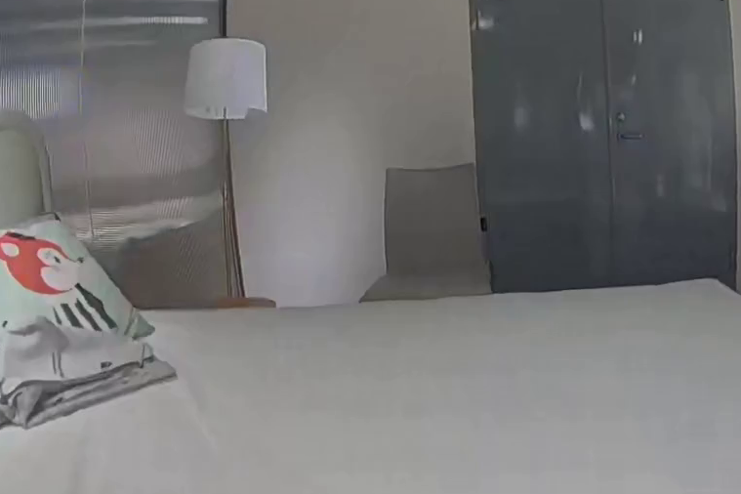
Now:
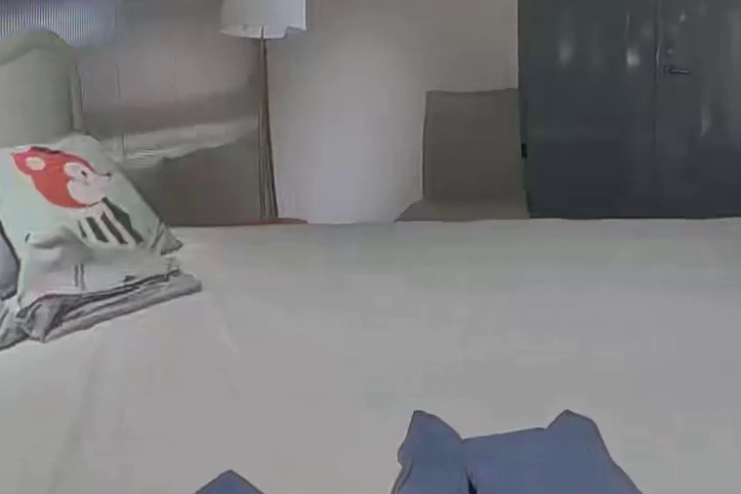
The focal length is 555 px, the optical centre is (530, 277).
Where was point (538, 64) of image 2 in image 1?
[494, 132]
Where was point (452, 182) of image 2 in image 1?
[415, 257]
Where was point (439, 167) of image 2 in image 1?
[401, 244]
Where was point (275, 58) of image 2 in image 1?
[237, 137]
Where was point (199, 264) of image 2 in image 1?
[173, 350]
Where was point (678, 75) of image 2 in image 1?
[631, 140]
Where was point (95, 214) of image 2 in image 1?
[69, 300]
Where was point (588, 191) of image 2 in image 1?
[548, 259]
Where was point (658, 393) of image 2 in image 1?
[615, 465]
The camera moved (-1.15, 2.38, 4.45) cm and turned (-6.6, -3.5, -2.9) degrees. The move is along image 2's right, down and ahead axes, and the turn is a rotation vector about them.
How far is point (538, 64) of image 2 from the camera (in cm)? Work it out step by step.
Same point in image 1: (494, 132)
Lens distortion: too large to triangulate
Estimated depth ~ 270.8 cm
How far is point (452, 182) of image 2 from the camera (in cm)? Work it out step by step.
Same point in image 1: (415, 257)
Lens distortion: small
With the camera's turn undone = (415, 257) rotated by (6.6, 3.5, 2.9) degrees = (452, 188)
Shift in y = 188 - 182 = 6 px, too small to triangulate
Estimated depth ~ 205.4 cm
